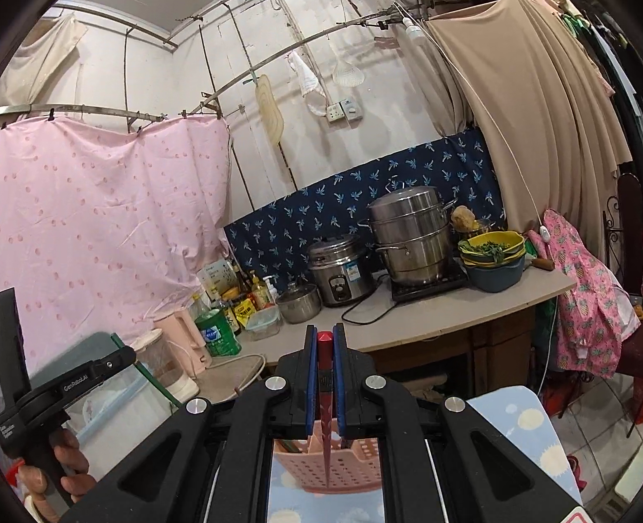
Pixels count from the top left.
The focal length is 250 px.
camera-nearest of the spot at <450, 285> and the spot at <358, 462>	spot at <358, 462>
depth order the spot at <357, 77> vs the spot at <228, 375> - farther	spot at <357, 77>
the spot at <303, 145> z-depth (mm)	1263
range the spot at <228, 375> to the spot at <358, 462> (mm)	576
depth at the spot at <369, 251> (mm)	1224
